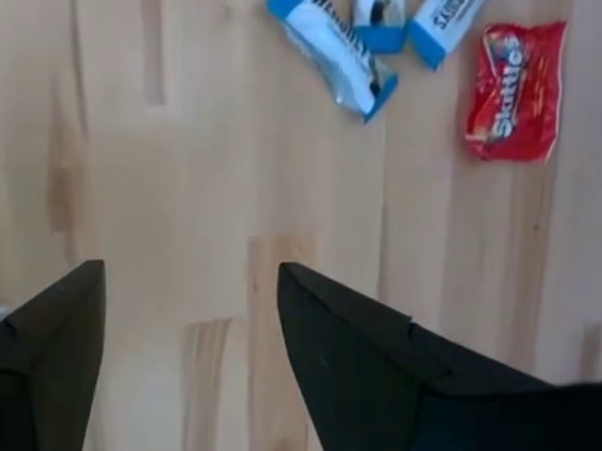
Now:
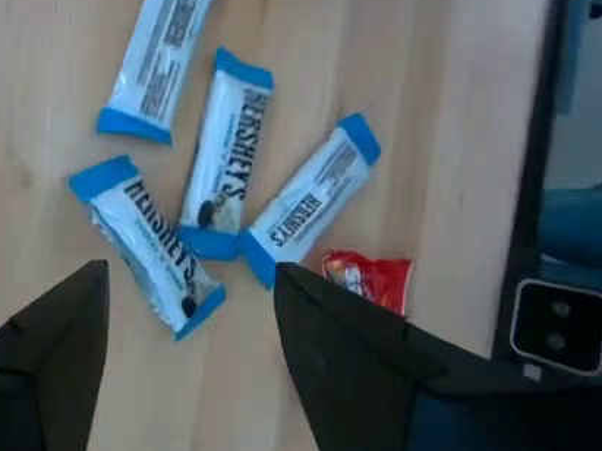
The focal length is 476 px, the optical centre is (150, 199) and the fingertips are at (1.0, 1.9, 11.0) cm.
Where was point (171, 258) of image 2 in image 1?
[357, 51]
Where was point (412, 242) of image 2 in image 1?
[565, 4]
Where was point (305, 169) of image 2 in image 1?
out of view
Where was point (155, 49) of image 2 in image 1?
out of view
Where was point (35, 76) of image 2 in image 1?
out of view
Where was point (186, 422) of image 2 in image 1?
[376, 194]
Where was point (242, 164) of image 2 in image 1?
out of view
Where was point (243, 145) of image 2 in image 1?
out of view
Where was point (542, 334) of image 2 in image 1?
out of view
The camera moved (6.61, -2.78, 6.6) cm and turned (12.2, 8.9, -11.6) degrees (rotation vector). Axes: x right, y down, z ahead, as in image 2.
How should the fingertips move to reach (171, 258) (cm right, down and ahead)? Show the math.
In image 1: (357, 51)
Lens distortion: small
Corrected for the turn = (357, 51) rotated by (-12.2, -8.9, 11.6) degrees = (282, 194)
Disparity in x = 282 - 171 = 111 px
Pixels from centre = 282 - 150 = 132 px
Depth = (focal length × move right - pixels from centre × move ahead) / disparity = (476 × 6.61 - 132 × 6.6) / 111 = (3146.36 - 871.2) / 111 = 2275.16 / 111 = 20.5 cm
Right of the camera = (x - centre x) × depth / focal length = (171 - 150) × 20.5 / 476 = 0.9 cm
Down from the camera = (y - centre y) × depth / focal length = (258 - 199) × 20.5 / 476 = 2.5 cm
From the fingertips = (right, down, depth) - fingertips = (0.9, 2.5, 20.5) - (1.0, 1.9, 11.0) = (-0.1, 0.6, 9.5) cm
If I closed now, would that point be between the fingertips? no
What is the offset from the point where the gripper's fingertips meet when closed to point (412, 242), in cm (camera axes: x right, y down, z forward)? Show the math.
In image 1: (565, 4)
Lens distortion: small
Corrected for the turn = (565, 4) rotated by (-12.2, -8.9, 11.6) degrees = (452, 194)
Disparity in y = 194 - 242 = -48 px
Pixels from centre = 194 - 199 = -5 px
Depth = (focal length × move down - pixels from centre × move ahead) / disparity = (476 × (-2.78) - (-5) × 6.6) / (-48) = (-1323.28 - (-33)) / (-48) = -1290.28 / (-48) = 26.9 cm
Right of the camera = (x - centre x) × depth / focal length = (412 - 150) × 26.9 / 476 = 14.8 cm
Down from the camera = (y - centre y) × depth / focal length = (242 - 199) × 26.9 / 476 = 2.4 cm
From the fingertips = (right, down, depth) - fingertips = (14.8, 2.4, 26.9) - (1.0, 1.9, 11.0) = (13.8, 0.5, 15.9) cm
If I closed now, would that point be between the fingertips? no
